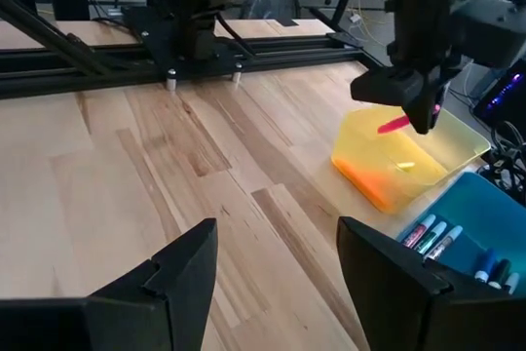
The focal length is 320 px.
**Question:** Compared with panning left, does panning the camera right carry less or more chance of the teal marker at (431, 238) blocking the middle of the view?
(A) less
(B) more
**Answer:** (B) more

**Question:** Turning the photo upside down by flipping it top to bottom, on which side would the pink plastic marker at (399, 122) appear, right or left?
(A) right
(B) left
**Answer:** (A) right

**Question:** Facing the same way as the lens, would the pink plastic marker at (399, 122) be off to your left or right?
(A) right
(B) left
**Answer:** (A) right

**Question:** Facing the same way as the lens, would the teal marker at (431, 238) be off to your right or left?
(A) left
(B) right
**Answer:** (B) right

